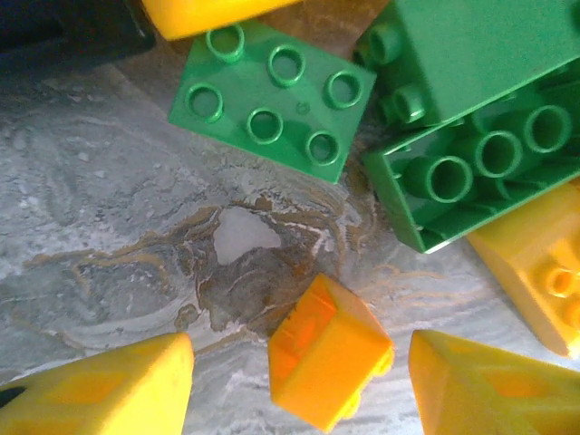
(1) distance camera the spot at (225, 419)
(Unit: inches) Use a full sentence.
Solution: The spot at (225, 419) appears at a camera distance of 5.0 inches.
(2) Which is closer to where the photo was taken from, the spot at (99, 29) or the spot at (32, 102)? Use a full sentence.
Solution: Out of the spot at (99, 29) and the spot at (32, 102), closest to the camera is the spot at (99, 29).
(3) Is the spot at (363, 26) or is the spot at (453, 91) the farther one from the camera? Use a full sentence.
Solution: Of the spot at (363, 26) and the spot at (453, 91), the one sitting further away is the spot at (363, 26).
